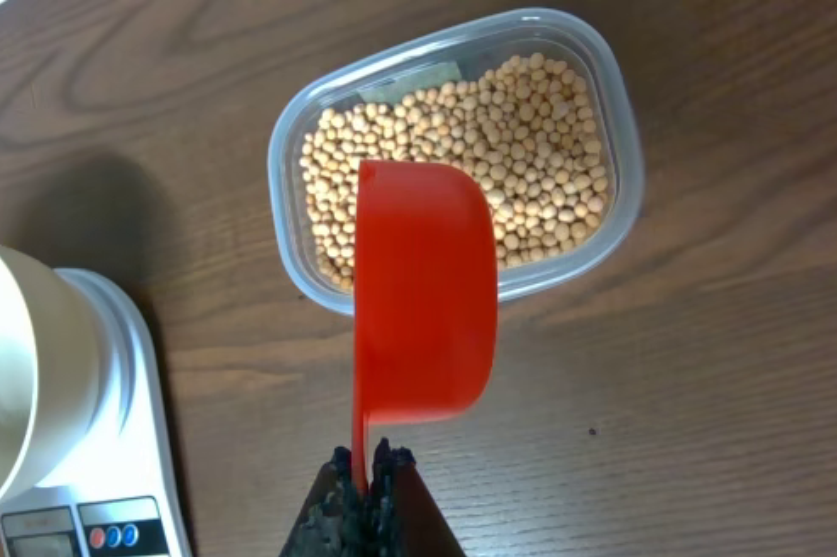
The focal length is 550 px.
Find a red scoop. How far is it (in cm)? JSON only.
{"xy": [426, 245], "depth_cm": 10.0}
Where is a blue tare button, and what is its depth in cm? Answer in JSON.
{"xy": [131, 527], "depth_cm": 35.1}
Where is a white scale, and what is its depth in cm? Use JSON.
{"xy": [90, 528], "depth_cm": 36.3}
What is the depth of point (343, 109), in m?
0.268
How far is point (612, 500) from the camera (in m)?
0.272
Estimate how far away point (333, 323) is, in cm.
32.9
